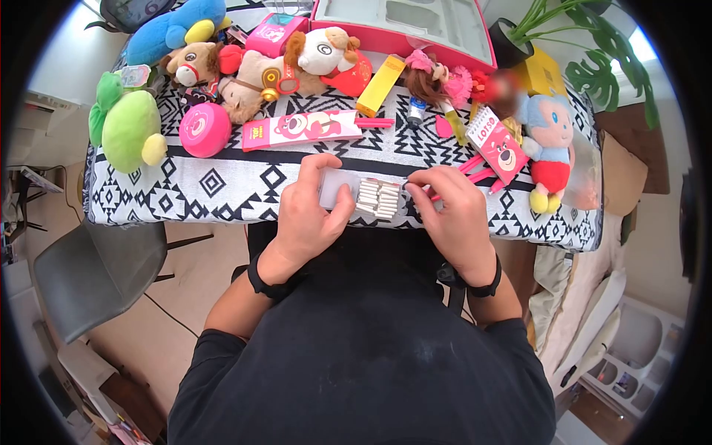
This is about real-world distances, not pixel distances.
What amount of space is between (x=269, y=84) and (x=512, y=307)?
53.4 centimetres

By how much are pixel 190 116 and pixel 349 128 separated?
0.24 metres

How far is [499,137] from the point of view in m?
0.31

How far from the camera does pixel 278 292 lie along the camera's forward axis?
1.071 ft

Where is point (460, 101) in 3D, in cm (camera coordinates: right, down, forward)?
(17.6, -19.7, 29.9)

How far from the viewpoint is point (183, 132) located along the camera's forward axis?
237mm

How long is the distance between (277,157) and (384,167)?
159 millimetres

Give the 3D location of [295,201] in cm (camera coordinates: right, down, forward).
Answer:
(-6.0, -2.4, 24.5)

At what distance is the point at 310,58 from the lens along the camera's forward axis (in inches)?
9.07

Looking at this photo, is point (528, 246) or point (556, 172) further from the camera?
point (528, 246)

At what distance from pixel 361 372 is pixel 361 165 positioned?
270 mm

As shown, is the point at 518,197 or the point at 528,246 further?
the point at 528,246

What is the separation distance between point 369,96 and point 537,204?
0.38m

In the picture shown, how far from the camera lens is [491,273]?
264 mm

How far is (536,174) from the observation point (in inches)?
13.04

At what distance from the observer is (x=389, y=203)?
324mm

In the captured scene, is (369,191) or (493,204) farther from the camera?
(493,204)

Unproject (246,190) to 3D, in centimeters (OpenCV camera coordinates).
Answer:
(-15.4, -5.0, 31.2)

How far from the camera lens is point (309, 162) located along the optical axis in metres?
0.24

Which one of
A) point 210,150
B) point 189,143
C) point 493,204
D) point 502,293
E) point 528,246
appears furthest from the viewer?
point 528,246

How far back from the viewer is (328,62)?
242 mm

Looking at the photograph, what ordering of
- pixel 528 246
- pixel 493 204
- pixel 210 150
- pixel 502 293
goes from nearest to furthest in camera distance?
1. pixel 210 150
2. pixel 502 293
3. pixel 493 204
4. pixel 528 246

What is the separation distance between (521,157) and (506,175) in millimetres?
57
